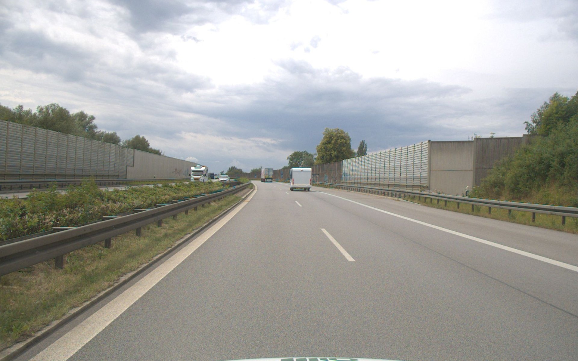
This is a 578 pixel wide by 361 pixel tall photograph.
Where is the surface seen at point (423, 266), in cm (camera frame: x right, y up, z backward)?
(236, -153, -883)

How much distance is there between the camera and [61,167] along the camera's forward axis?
4244cm

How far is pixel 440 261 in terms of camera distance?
9345 millimetres

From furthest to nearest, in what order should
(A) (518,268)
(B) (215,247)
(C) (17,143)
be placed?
(C) (17,143), (B) (215,247), (A) (518,268)

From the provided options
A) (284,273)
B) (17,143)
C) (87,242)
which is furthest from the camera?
(17,143)

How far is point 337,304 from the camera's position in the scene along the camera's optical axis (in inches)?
238

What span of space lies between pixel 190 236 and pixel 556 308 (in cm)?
856

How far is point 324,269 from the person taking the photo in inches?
337

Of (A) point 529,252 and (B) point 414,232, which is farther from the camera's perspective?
(B) point 414,232

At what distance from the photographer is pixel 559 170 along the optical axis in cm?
2493

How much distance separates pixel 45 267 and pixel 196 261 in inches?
110

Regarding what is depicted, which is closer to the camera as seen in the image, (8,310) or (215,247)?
(8,310)

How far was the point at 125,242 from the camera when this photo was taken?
31.6 feet

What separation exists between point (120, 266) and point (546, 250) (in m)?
9.09

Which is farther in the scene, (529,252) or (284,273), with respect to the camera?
(529,252)

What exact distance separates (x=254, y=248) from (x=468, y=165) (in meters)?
26.8

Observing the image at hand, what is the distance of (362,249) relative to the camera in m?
10.9

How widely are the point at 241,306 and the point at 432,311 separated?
2305 mm

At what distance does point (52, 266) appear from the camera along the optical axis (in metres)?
6.99

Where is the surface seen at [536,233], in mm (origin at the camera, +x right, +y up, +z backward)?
(7263, -1607, -14552)

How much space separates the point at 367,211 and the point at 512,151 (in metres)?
14.5

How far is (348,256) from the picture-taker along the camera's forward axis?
9895 millimetres

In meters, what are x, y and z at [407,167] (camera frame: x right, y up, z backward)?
(9.69, 0.84, -41.51)
